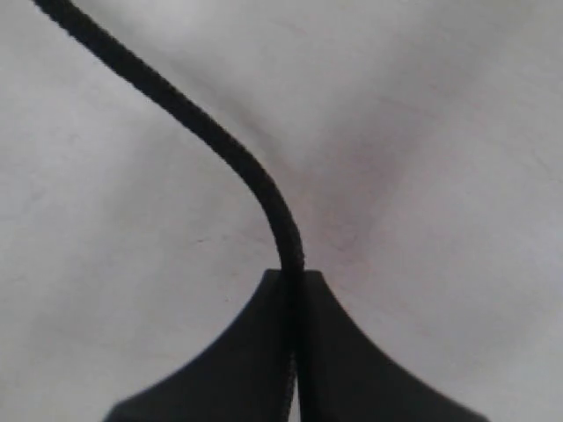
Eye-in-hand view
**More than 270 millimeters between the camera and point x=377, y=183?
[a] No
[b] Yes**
a

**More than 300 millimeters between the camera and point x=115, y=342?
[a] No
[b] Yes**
a

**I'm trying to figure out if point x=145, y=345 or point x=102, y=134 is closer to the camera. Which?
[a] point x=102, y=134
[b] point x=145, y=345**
a

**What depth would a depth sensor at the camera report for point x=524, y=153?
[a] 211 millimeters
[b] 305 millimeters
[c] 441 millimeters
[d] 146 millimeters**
d

